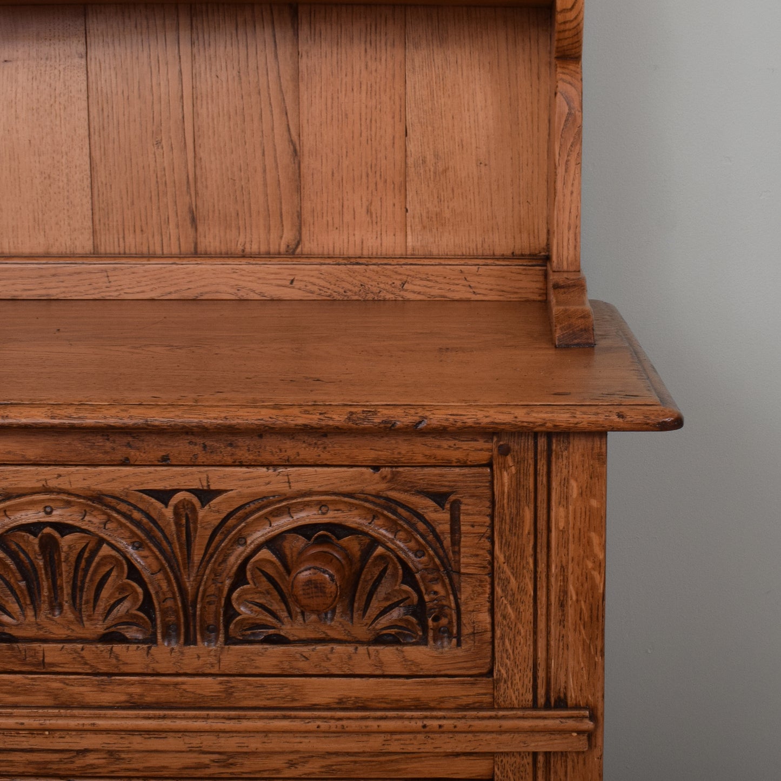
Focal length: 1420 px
Measured point to point, the wooden bracket @ x=569, y=309 and the carved arch detail @ x=328, y=576 are 31cm apart.
Looking through the camera, the carved arch detail @ x=328, y=576 is about 100cm away.
In this image, the depth of the spot at x=344, y=145 is roughly 137cm.
The carved fan motif @ x=325, y=593 appears at a camera distance of 100cm.
When the wooden bracket @ x=569, y=309 and the vertical wooden plank @ x=352, y=129 are compared by camera distance, the farther is the vertical wooden plank.
The z-distance from the camera to the spot at x=698, y=19 is 143cm.
The depth at the spot at x=283, y=414 is 98cm.
The distance from the camera to the spot at x=189, y=162 is 138cm.
